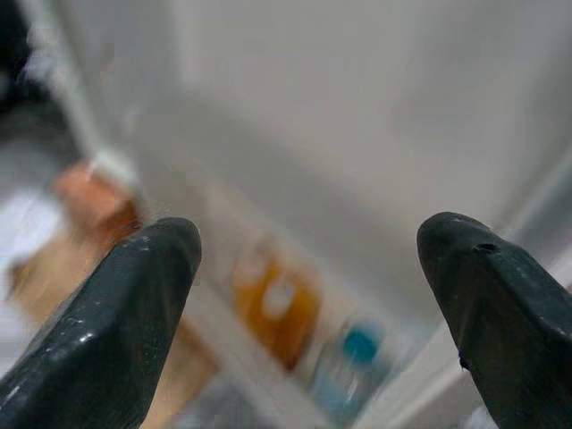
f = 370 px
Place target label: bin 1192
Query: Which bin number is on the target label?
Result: The target label says bin 1192.
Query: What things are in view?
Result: Two dark gripper fingers, a pale compartment, an orange container, a clear bottle with a blue top, and brown block-like items.
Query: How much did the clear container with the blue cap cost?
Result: Can't tell from the photo.
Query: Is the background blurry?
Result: Yes, the background is out of focus.
Query: How far back from the lens is the surface at (319, 398)?
Result: approx. 0.403 m
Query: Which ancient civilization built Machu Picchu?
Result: Machu Picchu was built by the Inca.
Query: For this image, determine the depth of the surface at (35, 109).
Result: approx. 0.870 m
Query: So how far away from us is the orange bottle at (275, 308) in this picture?
Result: approx. 0.417 m
